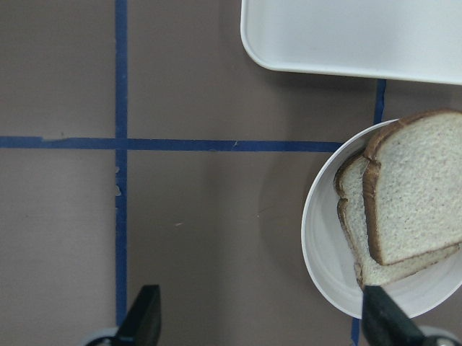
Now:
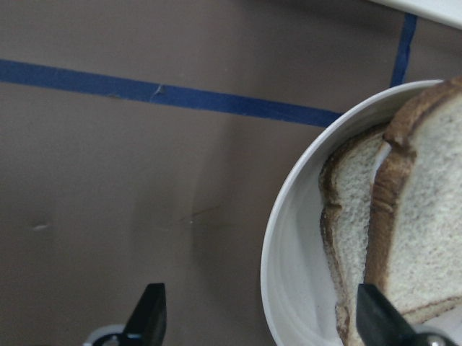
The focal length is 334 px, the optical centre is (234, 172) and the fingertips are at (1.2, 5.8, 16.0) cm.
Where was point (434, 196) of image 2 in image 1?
[398, 186]
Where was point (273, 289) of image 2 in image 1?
[311, 254]
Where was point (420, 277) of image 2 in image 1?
[402, 238]
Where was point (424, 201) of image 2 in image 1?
[393, 190]
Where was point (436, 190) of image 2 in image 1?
[399, 183]
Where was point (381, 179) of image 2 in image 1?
[365, 180]
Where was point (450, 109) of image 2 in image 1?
[396, 137]
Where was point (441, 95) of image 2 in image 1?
[390, 131]
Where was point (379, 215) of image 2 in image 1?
[367, 200]
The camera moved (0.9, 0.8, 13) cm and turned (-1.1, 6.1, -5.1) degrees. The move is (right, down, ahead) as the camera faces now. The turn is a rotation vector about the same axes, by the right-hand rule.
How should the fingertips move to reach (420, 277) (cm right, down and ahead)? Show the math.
Match in image 1: (402, 238)
Lens distortion: small
With the camera's turn undone = (402, 238) rotated by (1.1, -6.1, 5.1) degrees = (353, 241)
Disparity in x = 353 − 420 = -67 px
Pixels from centre = 353 − 234 = 119 px
Depth = (focal length × move right − pixels from centre × move ahead) / disparity = (334 × 0.9 − 119 × 13) / (-67) = (300.6 − 1547) / (-67) = -1246.4 / (-67) = 18.6 cm
Right of the camera = (x − centre x) × depth / focal length = (420 − 234) × 18.6 / 334 = 10.4 cm
Down from the camera = (y − centre y) × depth / focal length = (277 − 172) × 18.6 / 334 = 5.8 cm
From the fingertips = (right, down, depth) − fingertips = (10.4, 5.8, 18.6) − (1.2, 5.8, 16.0) = (9.2, 0.0, 2.6) cm
Would closing now pinch that exact spot? no
